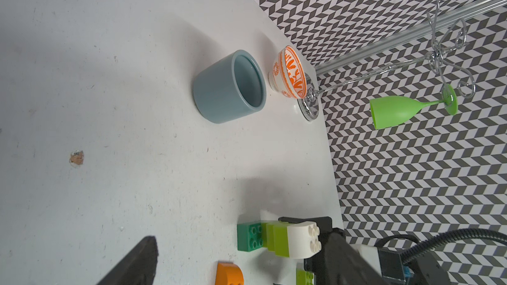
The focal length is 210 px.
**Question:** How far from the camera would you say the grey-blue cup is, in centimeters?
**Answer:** 24

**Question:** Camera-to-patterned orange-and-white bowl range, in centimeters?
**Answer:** 43

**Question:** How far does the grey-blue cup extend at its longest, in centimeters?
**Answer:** 10

